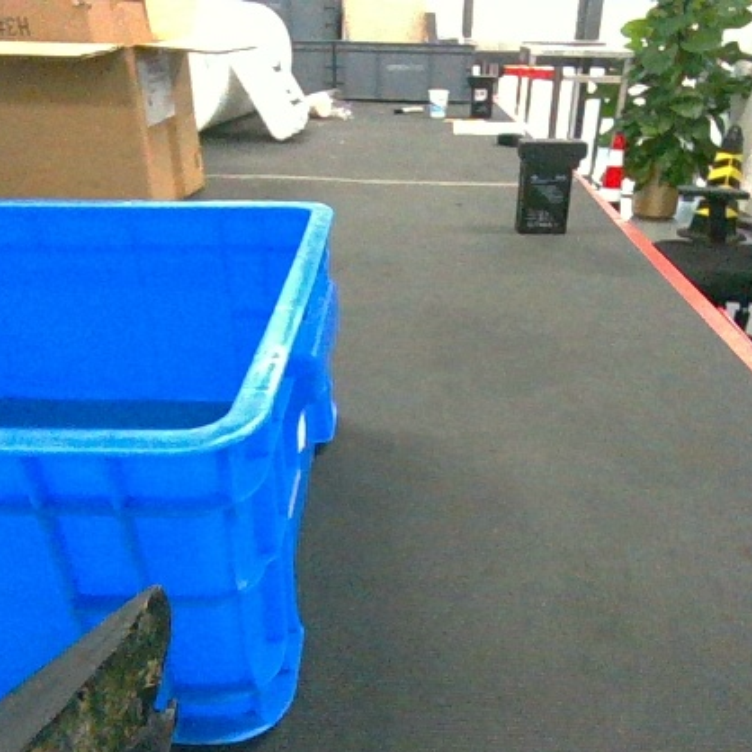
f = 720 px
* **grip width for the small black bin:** 7.9 centimetres
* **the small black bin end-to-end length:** 13.9 centimetres
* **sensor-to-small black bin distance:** 110.2 centimetres
